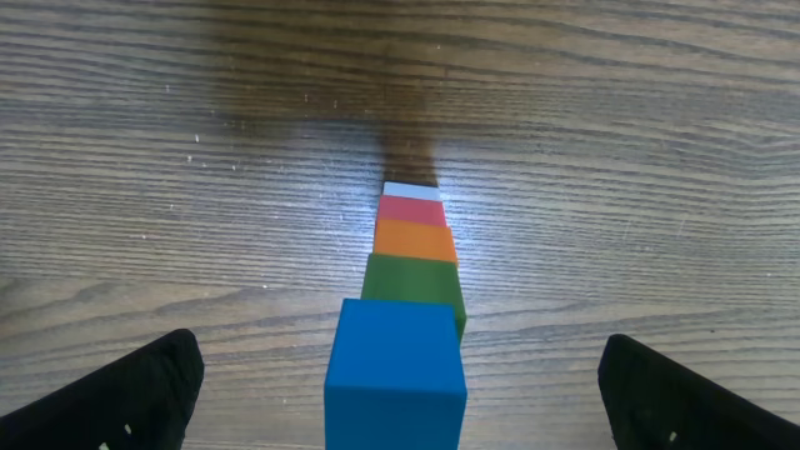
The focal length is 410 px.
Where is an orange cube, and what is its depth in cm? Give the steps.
Pixel: (406, 239)
Endpoints: (375, 235), (452, 244)
Apparent size = sqrt((452 - 375)**2 + (244 - 235)**2) = 78 px
True size ~ 2.7 cm
Depth = focal length * true size / apparent size = 410 * 2.7 / 78 = 14.2 cm
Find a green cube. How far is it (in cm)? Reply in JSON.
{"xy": [401, 279], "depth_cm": 12.3}
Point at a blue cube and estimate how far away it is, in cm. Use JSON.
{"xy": [395, 385], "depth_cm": 8.5}
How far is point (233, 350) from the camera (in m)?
0.236
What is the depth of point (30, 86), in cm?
17.7
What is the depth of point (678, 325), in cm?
22.3
